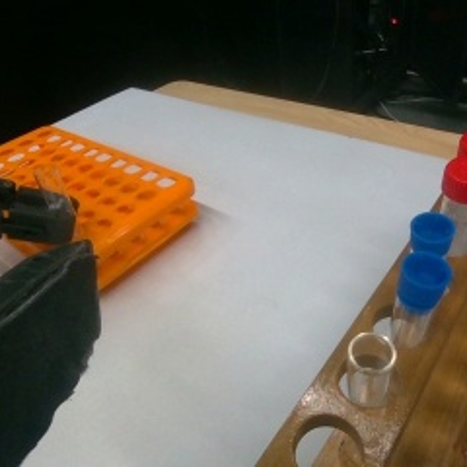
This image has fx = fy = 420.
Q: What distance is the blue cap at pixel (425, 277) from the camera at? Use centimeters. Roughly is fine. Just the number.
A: 14
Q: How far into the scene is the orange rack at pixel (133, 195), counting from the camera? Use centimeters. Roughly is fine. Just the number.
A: 34
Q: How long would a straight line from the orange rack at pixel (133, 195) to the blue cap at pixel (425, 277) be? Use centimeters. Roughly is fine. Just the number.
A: 26
